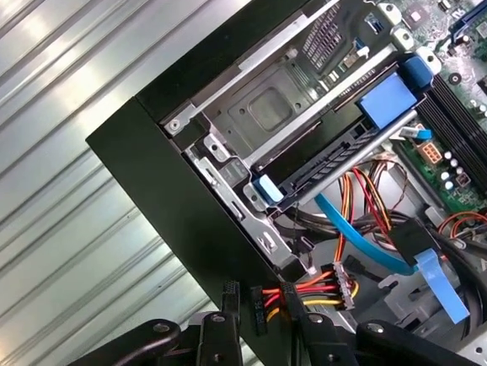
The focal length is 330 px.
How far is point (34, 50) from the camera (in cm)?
35.4
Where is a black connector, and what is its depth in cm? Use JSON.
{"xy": [410, 237], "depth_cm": 13.8}
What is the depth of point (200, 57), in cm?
17.3
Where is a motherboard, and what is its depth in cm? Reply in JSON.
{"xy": [453, 3], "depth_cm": 32.5}
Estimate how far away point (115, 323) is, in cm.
35.8
